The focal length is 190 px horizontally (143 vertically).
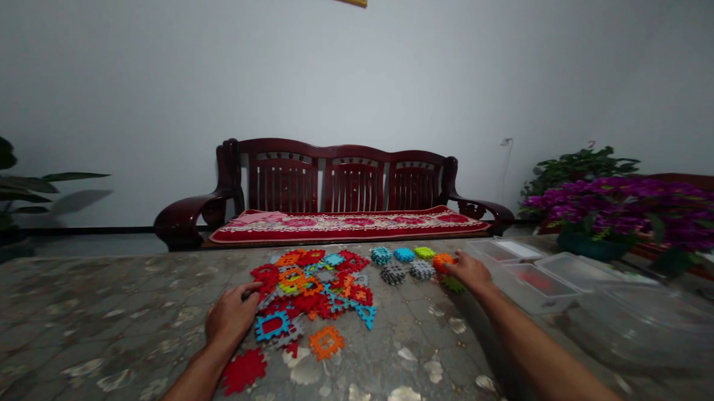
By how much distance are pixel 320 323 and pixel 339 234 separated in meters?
0.61

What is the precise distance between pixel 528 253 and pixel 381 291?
490 millimetres

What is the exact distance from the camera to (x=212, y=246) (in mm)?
824

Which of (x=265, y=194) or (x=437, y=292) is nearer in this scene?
(x=437, y=292)

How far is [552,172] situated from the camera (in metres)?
1.82

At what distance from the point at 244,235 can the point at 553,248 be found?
1369mm

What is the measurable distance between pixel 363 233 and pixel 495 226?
33.33 inches

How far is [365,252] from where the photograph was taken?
2.029 ft

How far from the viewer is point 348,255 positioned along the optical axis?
0.58 meters

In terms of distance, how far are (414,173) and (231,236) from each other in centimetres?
135.4

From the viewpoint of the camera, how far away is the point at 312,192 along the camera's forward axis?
4.503ft

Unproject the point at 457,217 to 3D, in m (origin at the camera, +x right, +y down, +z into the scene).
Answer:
(0.767, 0.180, 1.427)

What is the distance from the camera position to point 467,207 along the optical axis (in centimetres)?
142.6

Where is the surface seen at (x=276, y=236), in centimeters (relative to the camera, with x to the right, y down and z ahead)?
(-38.7, 23.3, 91.9)

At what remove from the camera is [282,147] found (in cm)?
130.0

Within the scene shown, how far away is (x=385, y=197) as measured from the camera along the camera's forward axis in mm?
1522

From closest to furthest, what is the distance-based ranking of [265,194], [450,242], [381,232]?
1. [450,242]
2. [381,232]
3. [265,194]

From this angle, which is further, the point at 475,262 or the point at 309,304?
the point at 475,262

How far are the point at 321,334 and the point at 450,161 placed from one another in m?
1.69

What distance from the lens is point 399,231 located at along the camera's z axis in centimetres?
104.6

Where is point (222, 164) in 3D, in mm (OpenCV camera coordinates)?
(-839, -298, 1207)

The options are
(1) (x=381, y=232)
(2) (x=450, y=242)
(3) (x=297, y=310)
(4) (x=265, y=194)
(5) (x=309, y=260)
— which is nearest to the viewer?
(3) (x=297, y=310)

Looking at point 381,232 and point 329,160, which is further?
point 329,160
